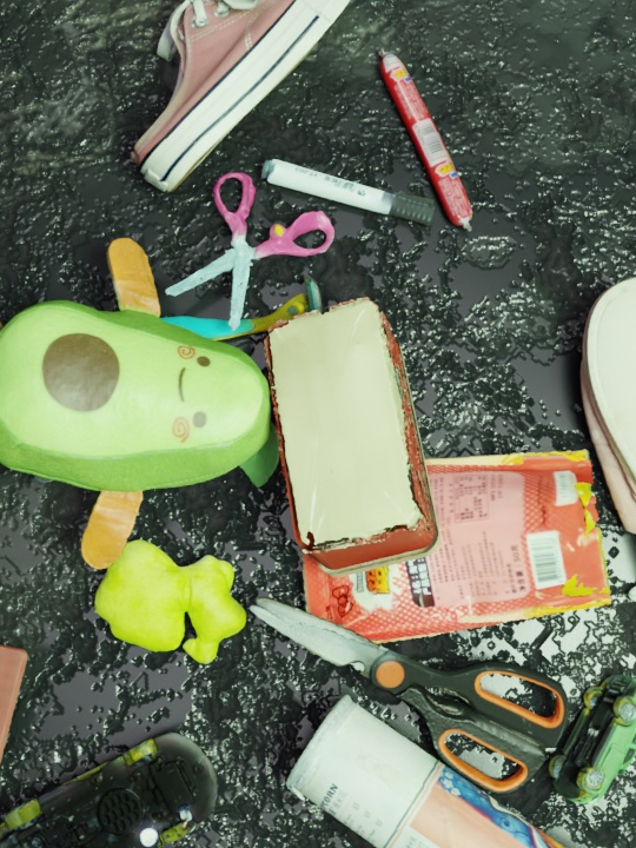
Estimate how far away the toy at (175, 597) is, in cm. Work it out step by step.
Edges: (99, 583), (246, 621)
True span across the line of sight ≈ 10.5 cm
Span in the image = √((246 - 99)² + (621 - 583)²) = 152 px
Focal length ≈ 1080 px
Distance = focal length × true span / span in the image = 1080 × 10.5 / 152 = 74.6 cm
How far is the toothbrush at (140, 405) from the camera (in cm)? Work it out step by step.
Edges: (6, 408), (270, 407)
True span across the line of sight ≈ 18.9 cm
Span in the image = √((270 - 6)² + (408 - 407)²) = 264 px
Distance = focal length × true span / span in the image = 1080 × 18.9 / 264 = 77.3 cm
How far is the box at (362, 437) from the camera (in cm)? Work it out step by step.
Edges: (322, 310), (373, 568)
True span across the line of sight ≈ 17.2 cm
Span in the image = √((373 - 322)² + (568 - 310)²) = 263 px
Distance = focal length × true span / span in the image = 1080 × 17.2 / 263 = 70.6 cm
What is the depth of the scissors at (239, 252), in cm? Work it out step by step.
Edges: (236, 171), (174, 296)
True span across the line of sight ≈ 10.1 cm
Span in the image = √((236 - 174)² + (296 - 171)²) = 140 px
Distance = focal length × true span / span in the image = 1080 × 10.1 / 140 = 77.9 cm
